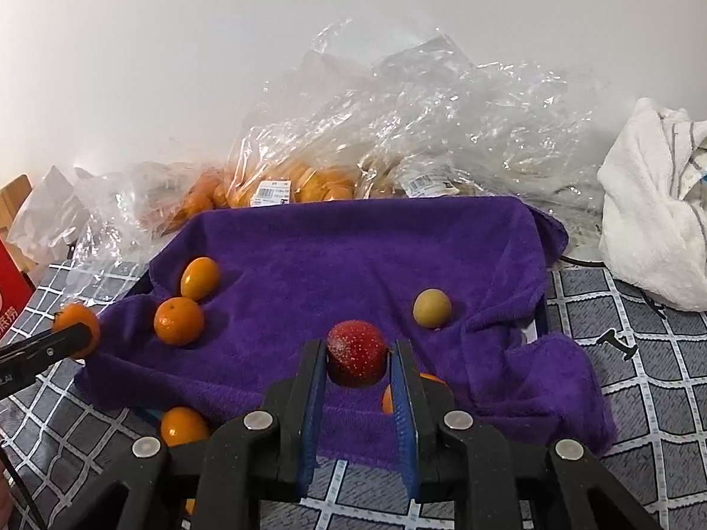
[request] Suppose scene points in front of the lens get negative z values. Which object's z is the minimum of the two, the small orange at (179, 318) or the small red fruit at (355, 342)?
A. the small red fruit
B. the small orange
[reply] B
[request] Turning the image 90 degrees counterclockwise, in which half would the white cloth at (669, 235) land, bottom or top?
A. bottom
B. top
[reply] B
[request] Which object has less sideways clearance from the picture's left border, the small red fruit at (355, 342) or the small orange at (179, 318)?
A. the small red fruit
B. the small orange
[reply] B
